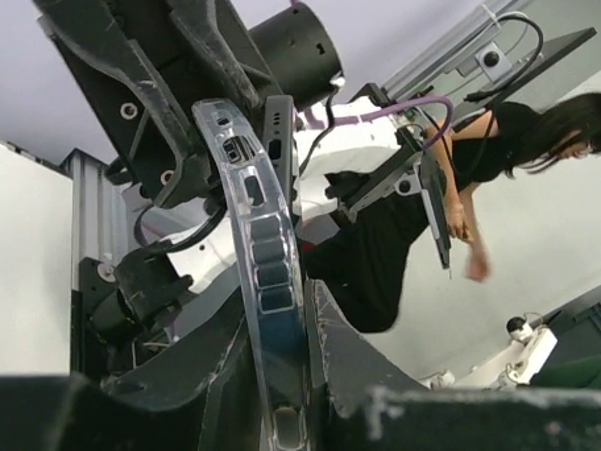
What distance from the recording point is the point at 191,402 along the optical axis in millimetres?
62

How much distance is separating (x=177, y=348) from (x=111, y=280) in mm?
635

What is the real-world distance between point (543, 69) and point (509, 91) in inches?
2.20

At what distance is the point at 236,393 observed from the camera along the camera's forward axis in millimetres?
87

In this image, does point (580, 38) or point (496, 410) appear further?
point (580, 38)

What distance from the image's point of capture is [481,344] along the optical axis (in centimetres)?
237.7

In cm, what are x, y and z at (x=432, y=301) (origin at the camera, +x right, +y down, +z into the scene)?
(65.3, 37.4, 254.9)

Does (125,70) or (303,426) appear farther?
(125,70)

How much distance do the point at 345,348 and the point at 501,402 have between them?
6.0 centimetres

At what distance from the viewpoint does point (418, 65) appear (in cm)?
81.9

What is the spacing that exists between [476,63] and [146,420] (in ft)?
2.845

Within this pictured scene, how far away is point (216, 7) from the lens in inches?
8.23

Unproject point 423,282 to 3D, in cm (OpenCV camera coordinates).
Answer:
(62.0, 28.8, 260.3)

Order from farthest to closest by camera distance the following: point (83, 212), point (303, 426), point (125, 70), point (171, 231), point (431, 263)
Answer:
point (431, 263), point (171, 231), point (83, 212), point (125, 70), point (303, 426)

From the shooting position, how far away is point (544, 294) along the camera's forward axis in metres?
2.306

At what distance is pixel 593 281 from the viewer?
2.221 m

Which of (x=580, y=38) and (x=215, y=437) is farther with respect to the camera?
(x=580, y=38)

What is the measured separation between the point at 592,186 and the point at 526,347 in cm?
166.3

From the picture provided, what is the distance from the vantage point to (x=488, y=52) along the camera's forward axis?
0.791 meters

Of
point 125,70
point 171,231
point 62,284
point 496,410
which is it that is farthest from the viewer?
point 171,231

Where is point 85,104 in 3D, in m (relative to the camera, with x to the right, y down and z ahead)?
(-0.307, -0.172, 0.738)

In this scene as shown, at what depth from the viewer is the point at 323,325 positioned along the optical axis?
4.13 inches

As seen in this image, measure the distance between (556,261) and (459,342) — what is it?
573 millimetres
